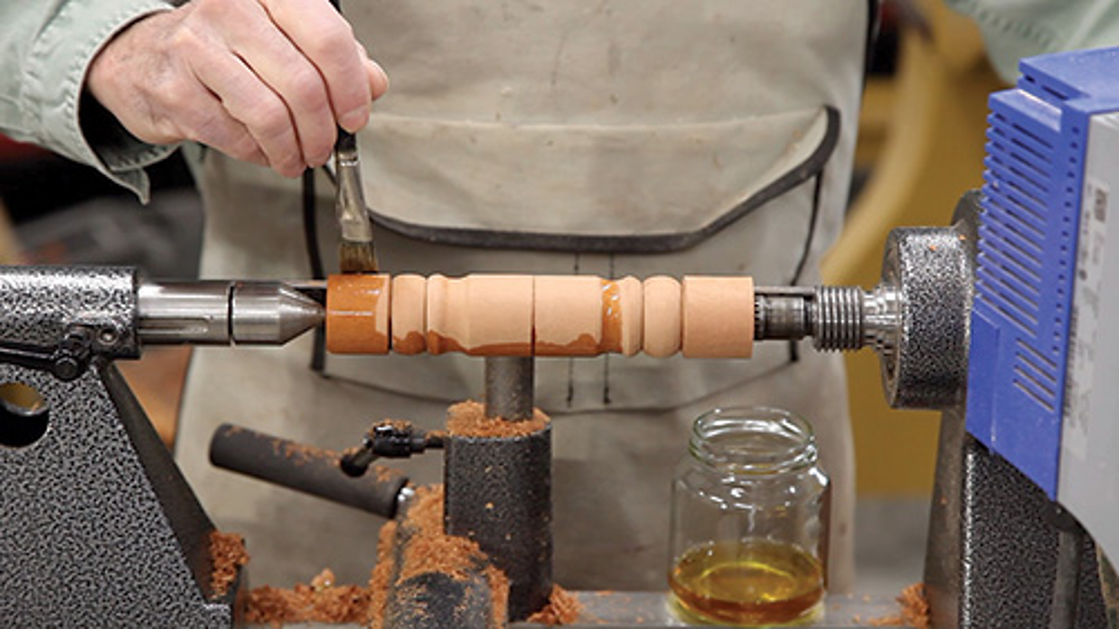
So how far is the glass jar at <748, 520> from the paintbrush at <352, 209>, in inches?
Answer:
8.5 in.
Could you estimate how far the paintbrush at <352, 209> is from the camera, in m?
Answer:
0.837 m.
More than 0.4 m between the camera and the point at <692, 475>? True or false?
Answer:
True.
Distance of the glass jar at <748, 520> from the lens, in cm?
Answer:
90.7 cm.
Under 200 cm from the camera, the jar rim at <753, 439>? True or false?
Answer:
True.
